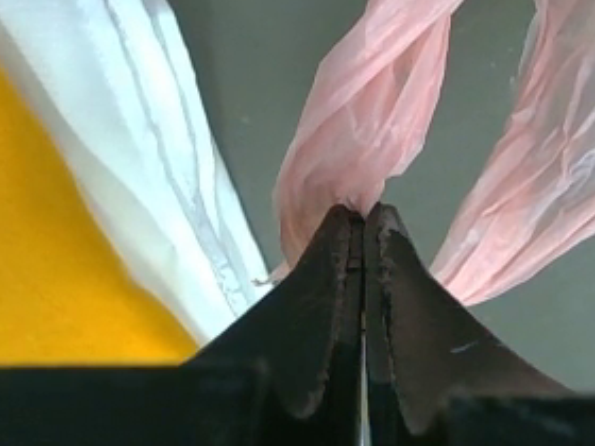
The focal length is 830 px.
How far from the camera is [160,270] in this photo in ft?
0.754

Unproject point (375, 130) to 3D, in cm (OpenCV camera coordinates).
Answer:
(1.3, -1.5, 13.3)

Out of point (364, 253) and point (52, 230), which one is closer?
point (364, 253)

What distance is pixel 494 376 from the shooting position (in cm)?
8.1

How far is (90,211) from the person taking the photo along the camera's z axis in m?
0.211

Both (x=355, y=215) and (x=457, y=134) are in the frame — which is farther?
(x=457, y=134)

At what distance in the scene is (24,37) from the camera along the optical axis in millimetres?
197

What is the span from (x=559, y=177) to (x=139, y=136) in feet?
0.345

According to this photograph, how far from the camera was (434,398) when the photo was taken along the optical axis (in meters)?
0.075

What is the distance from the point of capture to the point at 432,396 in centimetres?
7.5

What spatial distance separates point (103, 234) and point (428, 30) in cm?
11.1

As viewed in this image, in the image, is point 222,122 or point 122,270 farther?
point 222,122

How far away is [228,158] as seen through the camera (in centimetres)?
25.3

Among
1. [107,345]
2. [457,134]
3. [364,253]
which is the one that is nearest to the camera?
[364,253]

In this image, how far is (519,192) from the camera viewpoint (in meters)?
0.180

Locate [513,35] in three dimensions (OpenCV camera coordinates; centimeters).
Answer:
(7.0, -6.1, 26.0)

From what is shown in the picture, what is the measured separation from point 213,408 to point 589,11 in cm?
18.0

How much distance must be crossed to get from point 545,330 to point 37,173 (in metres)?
0.189

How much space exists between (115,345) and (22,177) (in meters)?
0.047

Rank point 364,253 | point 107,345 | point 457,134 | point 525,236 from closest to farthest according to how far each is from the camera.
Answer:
point 364,253 < point 525,236 < point 107,345 < point 457,134

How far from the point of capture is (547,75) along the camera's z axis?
0.188 metres

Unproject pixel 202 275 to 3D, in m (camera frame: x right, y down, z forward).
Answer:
(-0.026, 0.014, 0.240)

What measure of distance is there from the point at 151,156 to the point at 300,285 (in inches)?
4.74
